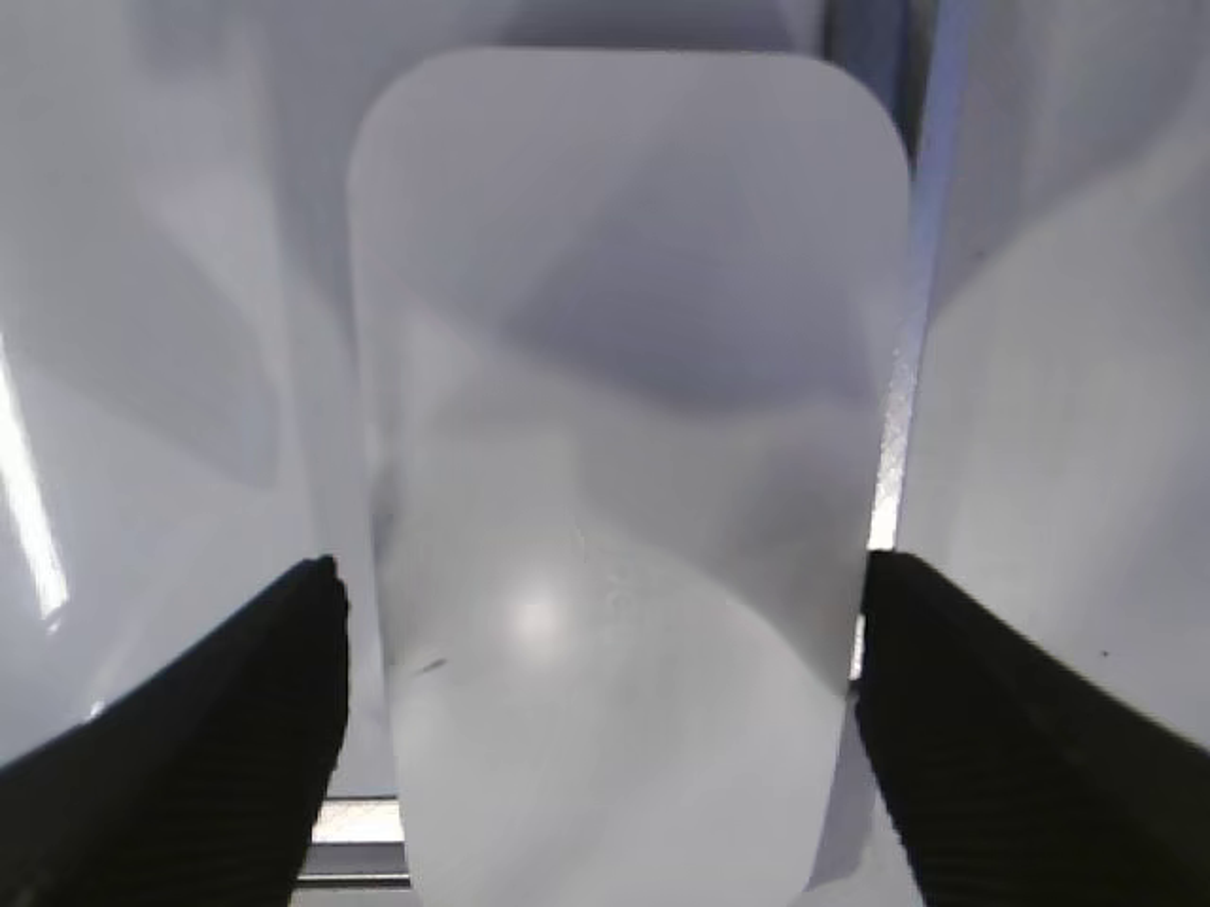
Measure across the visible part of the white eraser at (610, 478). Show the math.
Real size ~ 5.9 cm
Edges: (375, 478), (872, 478)
Size in pixels = 872 - 375 = 497 px
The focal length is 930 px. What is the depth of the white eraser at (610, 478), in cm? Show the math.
Depth = focal length * real size / size in pixels = 930 * 5.9 / 497 = 11.0 cm
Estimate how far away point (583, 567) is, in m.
0.115
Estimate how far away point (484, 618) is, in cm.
11.8
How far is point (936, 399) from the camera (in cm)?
15.3
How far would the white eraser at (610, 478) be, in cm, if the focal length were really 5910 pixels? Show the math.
Depth = focal length * real size / size in pixels = 5910 * 5.9 / 497 = 70.2 cm
